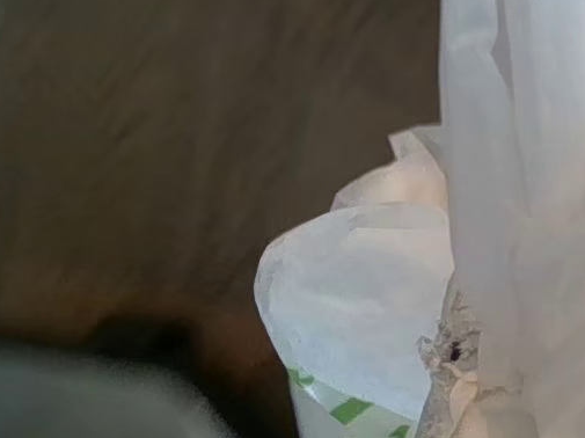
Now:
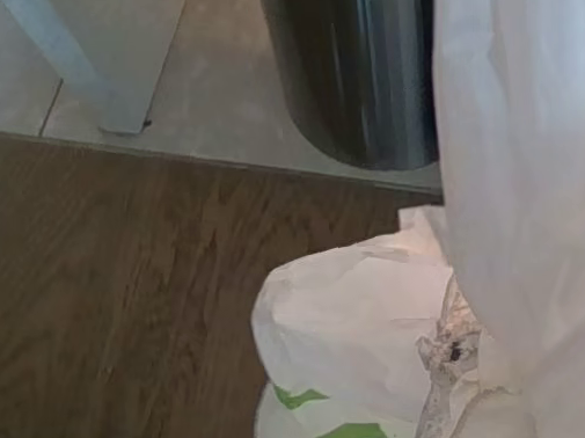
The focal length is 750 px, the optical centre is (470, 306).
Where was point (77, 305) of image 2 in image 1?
[175, 85]
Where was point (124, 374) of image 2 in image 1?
[226, 162]
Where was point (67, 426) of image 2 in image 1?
[178, 209]
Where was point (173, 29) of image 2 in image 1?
out of view
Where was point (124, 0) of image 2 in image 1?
out of view
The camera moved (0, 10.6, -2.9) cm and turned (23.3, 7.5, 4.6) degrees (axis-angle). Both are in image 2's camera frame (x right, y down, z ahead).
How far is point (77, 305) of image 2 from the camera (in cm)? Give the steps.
Match in image 1: (175, 85)
Lens distortion: small
Without the rotation = (175, 85) rotated by (-23.3, -7.5, -4.6) degrees = (59, 422)
Shift in y = 422 - 305 = 117 px
Pixels from centre = 422 - 306 = 116 px
Depth = (focal length * move down - pixels from centre * move ahead) / shift = (750 * 10.6 - 116 * (-2.9)) / 117 = (7950 - (-336.4)) / 117 = 8286.4 / 117 = 70.8 cm
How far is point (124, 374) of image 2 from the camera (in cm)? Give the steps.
Match in image 1: (226, 162)
Lens distortion: small
Without the rotation = (226, 162) rotated by (-23.3, -7.5, -4.6) degrees = (109, 498)
Shift in y = 498 - 374 = 124 px
Pixels from centre = 498 - 306 = 192 px
Depth = (focal length * move down - pixels from centre * move ahead) / shift = (750 * 10.6 - 192 * (-2.9)) / 124 = (7950 - (-556.8)) / 124 = 8506.8 / 124 = 68.6 cm
